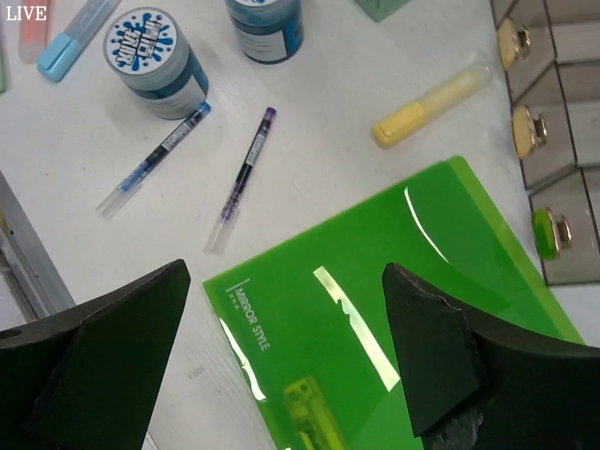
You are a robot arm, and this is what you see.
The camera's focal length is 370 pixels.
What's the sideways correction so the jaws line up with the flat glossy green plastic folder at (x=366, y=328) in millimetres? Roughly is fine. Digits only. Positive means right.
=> +59
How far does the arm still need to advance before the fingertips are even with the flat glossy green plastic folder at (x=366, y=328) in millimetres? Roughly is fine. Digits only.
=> 44
